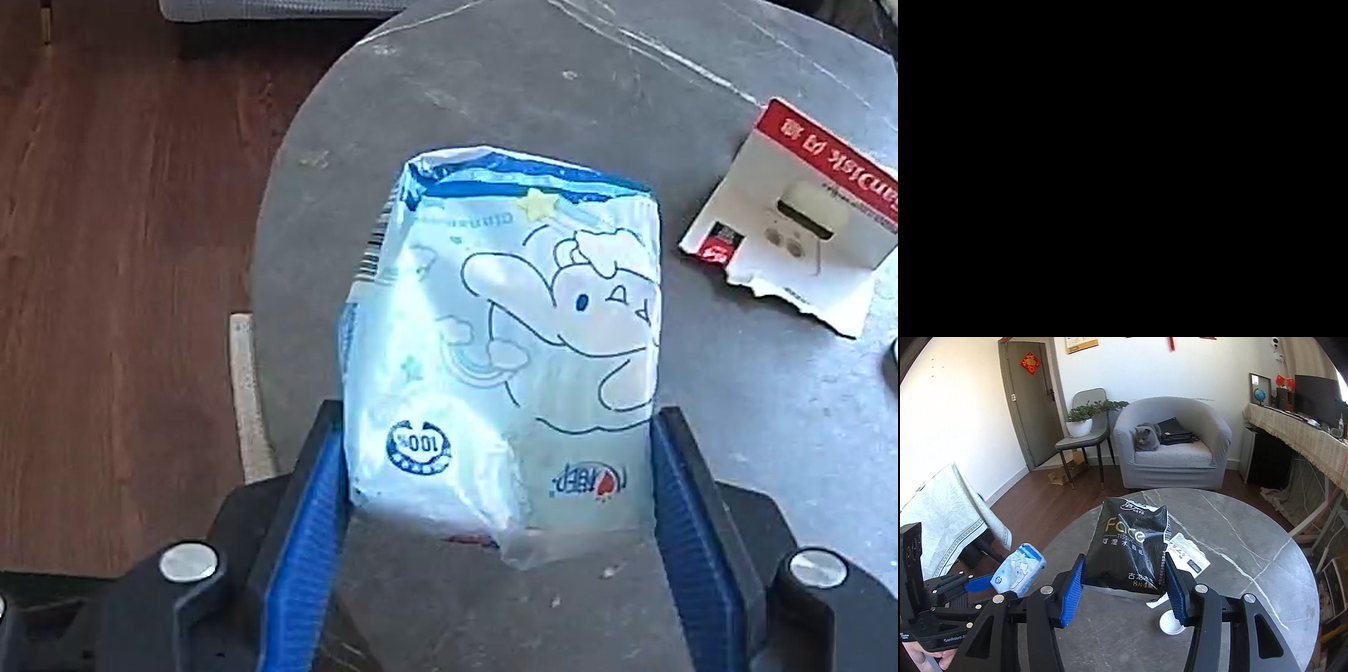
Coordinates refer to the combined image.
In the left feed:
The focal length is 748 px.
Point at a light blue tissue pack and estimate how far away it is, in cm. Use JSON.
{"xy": [505, 352], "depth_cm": 12.3}
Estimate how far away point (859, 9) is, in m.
1.561
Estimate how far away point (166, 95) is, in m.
1.043
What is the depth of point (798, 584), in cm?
7.1
